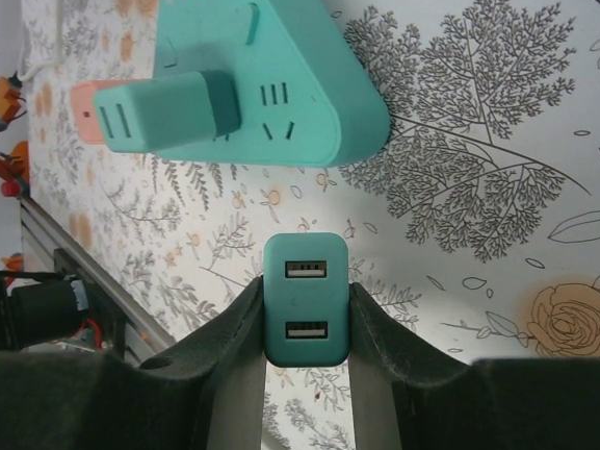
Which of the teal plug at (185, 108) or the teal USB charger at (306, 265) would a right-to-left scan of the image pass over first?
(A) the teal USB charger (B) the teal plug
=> A
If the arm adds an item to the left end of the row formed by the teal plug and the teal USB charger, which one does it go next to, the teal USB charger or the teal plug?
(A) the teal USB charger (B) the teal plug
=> B
